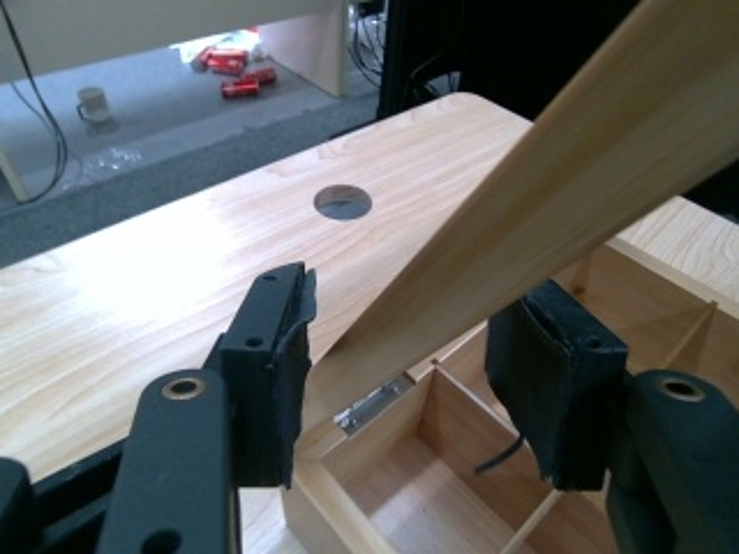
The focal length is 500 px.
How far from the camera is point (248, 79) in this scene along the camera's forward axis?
199.7 centimetres

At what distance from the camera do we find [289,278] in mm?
92

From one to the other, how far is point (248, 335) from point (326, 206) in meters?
0.358

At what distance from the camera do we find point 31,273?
13.76 inches

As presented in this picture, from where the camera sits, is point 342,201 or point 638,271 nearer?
point 638,271

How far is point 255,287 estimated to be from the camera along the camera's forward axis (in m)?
0.089

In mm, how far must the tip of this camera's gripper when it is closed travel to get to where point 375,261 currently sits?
264

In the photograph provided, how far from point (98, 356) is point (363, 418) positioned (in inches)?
7.53

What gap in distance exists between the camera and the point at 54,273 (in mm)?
351

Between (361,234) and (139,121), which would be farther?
(139,121)

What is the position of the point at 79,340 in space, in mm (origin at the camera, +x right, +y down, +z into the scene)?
(-184, 40, 311)

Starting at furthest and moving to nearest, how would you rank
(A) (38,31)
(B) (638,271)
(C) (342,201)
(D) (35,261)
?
(A) (38,31)
(C) (342,201)
(D) (35,261)
(B) (638,271)

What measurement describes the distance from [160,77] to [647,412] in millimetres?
2337

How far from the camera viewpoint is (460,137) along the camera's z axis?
1.684ft

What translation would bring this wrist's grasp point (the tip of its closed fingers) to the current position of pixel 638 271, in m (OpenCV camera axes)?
(0.145, -0.011, 0.171)

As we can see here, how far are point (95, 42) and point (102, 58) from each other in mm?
50

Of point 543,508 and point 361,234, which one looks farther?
point 361,234

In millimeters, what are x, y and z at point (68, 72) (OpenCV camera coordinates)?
(-1249, -846, 2025)

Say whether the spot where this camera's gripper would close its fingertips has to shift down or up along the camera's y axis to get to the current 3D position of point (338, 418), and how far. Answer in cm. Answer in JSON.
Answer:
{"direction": "down", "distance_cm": 5.1}

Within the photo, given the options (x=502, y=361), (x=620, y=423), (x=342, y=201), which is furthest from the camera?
(x=342, y=201)

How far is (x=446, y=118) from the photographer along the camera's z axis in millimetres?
540

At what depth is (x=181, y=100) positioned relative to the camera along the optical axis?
191.7 centimetres

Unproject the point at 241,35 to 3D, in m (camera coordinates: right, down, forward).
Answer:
(-0.597, -1.121, 2.302)

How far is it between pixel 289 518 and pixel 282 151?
1.589 m

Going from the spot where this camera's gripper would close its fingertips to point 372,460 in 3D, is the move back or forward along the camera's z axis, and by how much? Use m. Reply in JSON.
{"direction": "forward", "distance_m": 0.128}

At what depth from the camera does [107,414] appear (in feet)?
0.909

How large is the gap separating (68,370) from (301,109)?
176.8 cm
